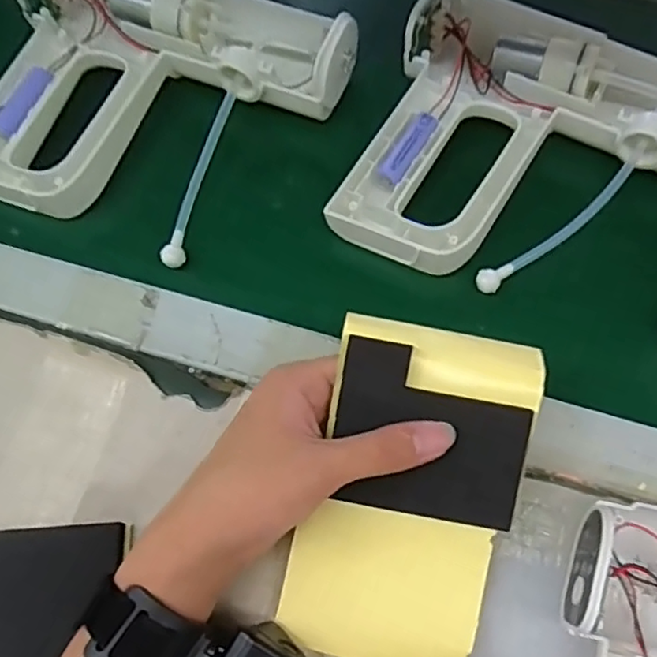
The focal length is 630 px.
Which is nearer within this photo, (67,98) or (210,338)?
(210,338)

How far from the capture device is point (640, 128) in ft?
1.210

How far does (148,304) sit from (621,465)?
290 millimetres

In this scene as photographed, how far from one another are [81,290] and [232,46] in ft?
0.590

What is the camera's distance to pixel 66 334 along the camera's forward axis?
0.392m

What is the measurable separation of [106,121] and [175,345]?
0.149m

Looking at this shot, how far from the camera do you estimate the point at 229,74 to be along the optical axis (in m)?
0.422

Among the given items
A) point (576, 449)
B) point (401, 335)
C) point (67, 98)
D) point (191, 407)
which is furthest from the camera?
point (67, 98)

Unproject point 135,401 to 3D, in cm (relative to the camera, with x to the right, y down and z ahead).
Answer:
(-11.0, 4.3, 36.7)

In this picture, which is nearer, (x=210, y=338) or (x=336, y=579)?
(x=336, y=579)

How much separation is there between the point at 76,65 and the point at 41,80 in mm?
24

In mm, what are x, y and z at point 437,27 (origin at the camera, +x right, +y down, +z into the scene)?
(69, -186, 416)

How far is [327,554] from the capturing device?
305mm

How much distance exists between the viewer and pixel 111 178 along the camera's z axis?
434 millimetres

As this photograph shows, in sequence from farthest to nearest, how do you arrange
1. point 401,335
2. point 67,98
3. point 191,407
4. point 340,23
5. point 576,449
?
1. point 67,98
2. point 340,23
3. point 191,407
4. point 576,449
5. point 401,335

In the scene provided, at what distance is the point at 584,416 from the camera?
1.149ft

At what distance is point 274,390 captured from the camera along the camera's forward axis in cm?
30.2

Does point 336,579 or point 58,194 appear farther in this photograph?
point 58,194

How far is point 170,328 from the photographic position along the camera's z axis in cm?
39.0

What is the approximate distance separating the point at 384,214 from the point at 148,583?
0.241 meters

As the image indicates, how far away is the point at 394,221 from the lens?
0.387 m

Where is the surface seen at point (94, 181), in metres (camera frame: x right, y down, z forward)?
(-0.147, -0.090, 0.424)

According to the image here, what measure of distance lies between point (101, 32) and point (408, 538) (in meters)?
0.387
